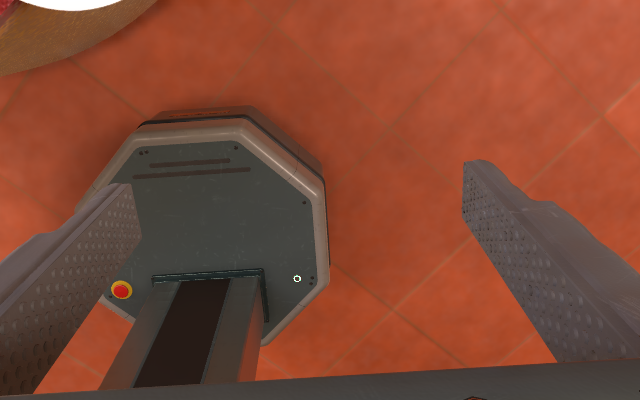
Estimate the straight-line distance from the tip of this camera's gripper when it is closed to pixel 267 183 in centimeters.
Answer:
91.1

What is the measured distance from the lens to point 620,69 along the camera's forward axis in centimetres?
128.9

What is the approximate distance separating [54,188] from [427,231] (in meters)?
1.007

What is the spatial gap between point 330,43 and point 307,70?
8.4 centimetres

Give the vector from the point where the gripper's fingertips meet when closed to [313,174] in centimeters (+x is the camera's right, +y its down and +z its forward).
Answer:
(-0.6, -5.8, 98.2)

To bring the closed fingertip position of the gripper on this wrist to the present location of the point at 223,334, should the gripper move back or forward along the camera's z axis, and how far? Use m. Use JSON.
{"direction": "forward", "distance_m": 0.768}

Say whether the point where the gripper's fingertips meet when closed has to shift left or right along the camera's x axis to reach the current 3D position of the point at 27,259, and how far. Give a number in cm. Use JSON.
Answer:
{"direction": "left", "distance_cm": 7.2}

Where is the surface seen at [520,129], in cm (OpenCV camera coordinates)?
(51.3, -18.0, 134.1)

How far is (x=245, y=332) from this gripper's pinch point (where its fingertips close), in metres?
0.819

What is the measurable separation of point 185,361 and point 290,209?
15.09 inches

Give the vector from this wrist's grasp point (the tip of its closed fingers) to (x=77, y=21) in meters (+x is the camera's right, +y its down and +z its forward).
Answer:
(-0.391, -0.294, 0.655)

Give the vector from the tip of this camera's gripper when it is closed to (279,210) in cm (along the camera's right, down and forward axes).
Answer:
(-7.9, 2.3, 92.7)

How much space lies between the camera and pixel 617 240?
146.0 cm

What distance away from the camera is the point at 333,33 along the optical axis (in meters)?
1.251

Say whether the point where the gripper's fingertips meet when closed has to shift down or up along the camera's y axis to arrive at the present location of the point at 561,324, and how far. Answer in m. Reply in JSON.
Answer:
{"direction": "down", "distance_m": 0.029}

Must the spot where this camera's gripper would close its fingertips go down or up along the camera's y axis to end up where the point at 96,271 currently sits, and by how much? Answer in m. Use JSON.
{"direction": "down", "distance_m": 0.023}

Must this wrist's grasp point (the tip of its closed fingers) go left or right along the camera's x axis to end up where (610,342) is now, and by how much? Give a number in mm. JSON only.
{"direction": "right", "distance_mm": 65}

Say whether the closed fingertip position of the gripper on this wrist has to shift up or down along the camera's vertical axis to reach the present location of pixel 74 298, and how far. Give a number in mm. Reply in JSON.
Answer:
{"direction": "down", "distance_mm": 29}

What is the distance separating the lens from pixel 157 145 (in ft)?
3.544

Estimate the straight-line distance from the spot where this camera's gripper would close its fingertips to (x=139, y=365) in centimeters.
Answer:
81.5
